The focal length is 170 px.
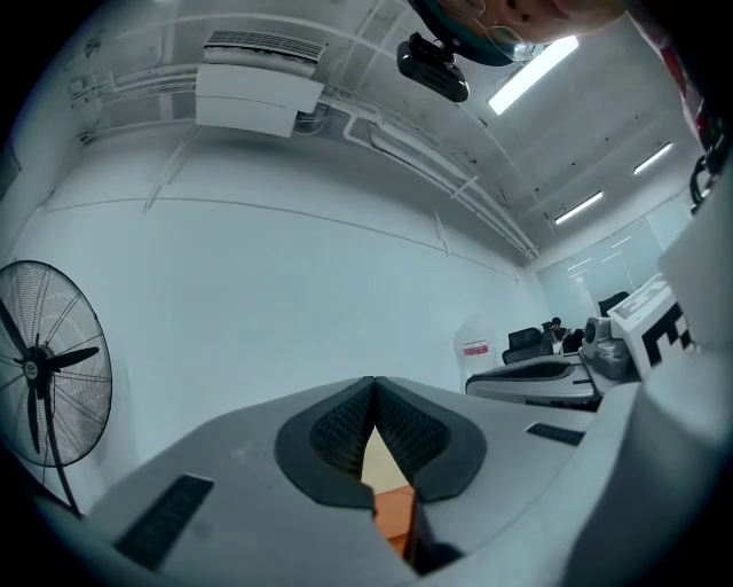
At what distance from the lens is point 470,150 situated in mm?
1968

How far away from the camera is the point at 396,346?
1.029 m

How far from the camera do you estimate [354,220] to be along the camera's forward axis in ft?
4.117

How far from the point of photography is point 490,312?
1.774 meters

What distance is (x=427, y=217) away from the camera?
184.7 cm

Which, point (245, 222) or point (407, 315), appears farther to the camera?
point (407, 315)

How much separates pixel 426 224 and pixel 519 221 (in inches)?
128.00

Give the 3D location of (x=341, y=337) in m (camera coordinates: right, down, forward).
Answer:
(-0.144, 0.241, 0.891)

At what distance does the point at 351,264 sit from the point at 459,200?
1615 mm

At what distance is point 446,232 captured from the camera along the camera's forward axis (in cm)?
192.7

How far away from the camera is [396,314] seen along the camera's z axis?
3.662 feet

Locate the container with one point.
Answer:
(395, 513)

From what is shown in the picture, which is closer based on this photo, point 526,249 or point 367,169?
point 367,169

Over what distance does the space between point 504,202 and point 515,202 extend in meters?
0.871

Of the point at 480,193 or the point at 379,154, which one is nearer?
the point at 480,193

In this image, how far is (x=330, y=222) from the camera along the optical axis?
113.4 centimetres

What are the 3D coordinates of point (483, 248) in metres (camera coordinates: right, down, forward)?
(1.824, -0.701, 2.406)

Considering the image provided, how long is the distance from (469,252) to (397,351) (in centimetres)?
176.2
